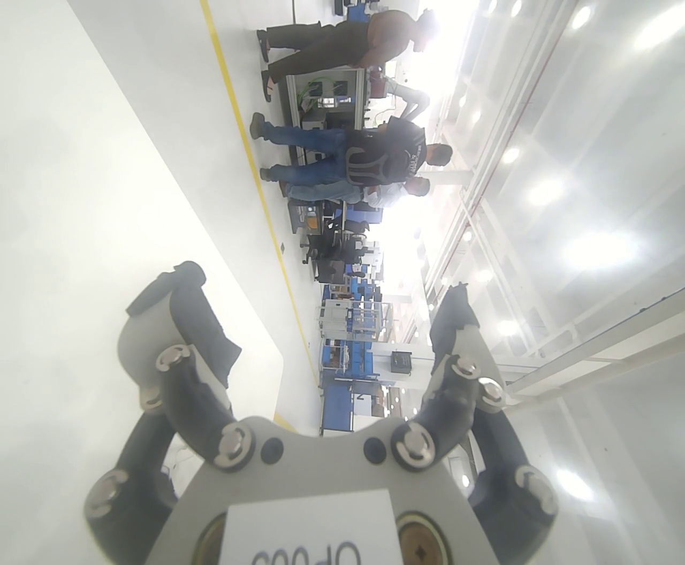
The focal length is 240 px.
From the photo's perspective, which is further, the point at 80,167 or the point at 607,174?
the point at 607,174

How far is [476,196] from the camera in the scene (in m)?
5.495

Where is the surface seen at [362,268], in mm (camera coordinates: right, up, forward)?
(751, 283, 5481)

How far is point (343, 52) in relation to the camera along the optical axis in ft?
6.456

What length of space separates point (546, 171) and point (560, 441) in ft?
14.556

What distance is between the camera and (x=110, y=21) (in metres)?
0.880

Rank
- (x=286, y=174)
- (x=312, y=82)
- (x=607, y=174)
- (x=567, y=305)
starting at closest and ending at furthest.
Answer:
(x=286, y=174)
(x=312, y=82)
(x=607, y=174)
(x=567, y=305)

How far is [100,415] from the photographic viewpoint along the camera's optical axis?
24.9 cm

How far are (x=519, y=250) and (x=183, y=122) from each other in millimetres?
5500

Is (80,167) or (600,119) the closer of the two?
(80,167)

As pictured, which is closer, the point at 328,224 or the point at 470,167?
the point at 328,224

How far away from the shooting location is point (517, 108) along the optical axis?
14.567 feet

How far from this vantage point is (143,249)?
0.954ft

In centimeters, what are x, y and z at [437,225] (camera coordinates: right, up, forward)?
(298.4, 152.1, 659.3)

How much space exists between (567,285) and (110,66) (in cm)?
538.2

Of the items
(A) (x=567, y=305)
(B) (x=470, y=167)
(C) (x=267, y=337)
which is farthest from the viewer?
(B) (x=470, y=167)

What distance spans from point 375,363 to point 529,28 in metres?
6.888

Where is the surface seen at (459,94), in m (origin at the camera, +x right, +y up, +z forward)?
(3.080, 4.398, 5.663)

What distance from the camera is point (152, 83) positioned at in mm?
1070

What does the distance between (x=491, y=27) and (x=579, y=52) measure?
6.924 feet

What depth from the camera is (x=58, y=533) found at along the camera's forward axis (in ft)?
0.704

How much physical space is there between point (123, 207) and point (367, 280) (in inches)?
234.36

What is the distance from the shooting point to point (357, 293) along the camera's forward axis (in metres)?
6.125
